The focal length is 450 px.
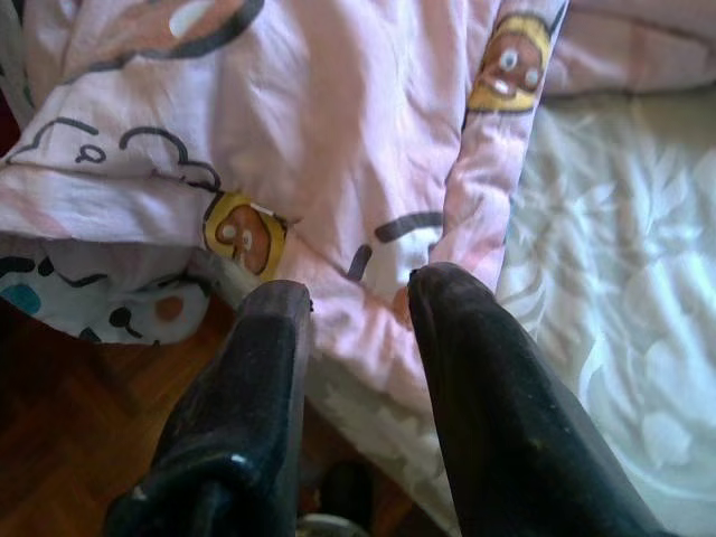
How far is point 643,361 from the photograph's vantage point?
0.27 metres

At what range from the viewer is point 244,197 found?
0.29 meters

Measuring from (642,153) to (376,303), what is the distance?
0.23 metres

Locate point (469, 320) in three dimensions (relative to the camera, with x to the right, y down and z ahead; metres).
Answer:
(0.018, 0.009, 0.072)

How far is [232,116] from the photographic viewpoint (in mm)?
264

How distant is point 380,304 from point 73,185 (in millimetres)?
191

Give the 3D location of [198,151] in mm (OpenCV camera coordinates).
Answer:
(-94, -68, 270)

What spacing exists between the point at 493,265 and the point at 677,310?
0.12m

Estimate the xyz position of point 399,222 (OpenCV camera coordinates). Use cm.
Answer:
(2.6, -2.4, 25.8)

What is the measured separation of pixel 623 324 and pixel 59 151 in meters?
0.35

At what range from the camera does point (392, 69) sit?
0.852ft

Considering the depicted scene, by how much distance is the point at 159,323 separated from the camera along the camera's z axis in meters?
0.42

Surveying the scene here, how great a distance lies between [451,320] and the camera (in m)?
0.08

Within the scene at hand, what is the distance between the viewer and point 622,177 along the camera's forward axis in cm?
30.9

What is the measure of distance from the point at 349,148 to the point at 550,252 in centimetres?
14.8

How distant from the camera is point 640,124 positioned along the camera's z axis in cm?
32.3

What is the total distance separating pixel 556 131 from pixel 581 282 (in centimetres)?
11.2

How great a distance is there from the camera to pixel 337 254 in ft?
0.85
